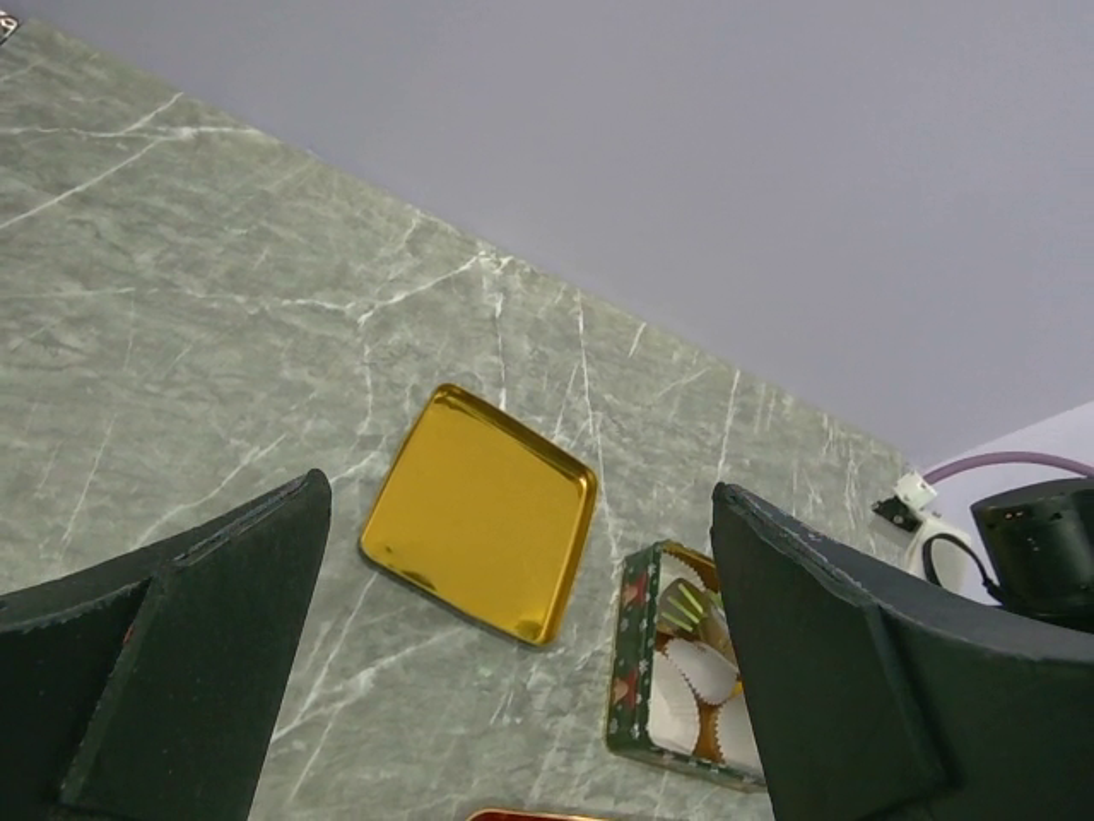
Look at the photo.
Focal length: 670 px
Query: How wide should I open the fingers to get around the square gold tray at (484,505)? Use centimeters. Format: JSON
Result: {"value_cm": 17.8}
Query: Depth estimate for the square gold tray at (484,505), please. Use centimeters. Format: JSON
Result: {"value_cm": 55.9}
